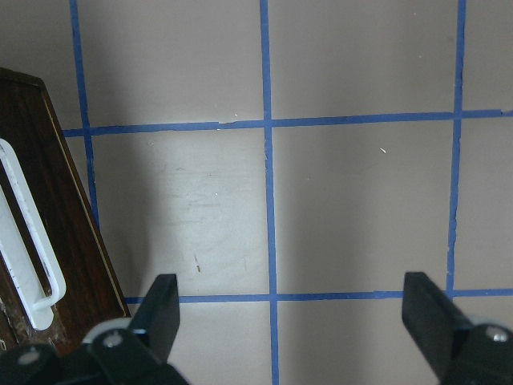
Operator: How far would the fingers have to move in a straight line to touch the handle? I need it in centimetres. Number only.
Robot: 30.4
